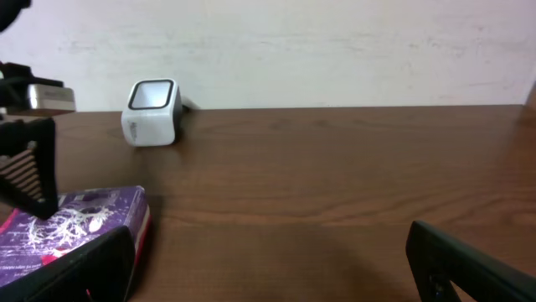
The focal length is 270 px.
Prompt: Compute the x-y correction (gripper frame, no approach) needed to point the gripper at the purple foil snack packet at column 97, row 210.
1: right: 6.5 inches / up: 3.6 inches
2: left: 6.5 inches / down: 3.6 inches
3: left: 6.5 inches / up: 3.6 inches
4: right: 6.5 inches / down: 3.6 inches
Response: 2: left: 6.5 inches / down: 3.6 inches

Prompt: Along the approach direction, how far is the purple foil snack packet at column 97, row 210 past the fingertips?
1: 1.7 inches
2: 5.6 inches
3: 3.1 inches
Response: 2: 5.6 inches

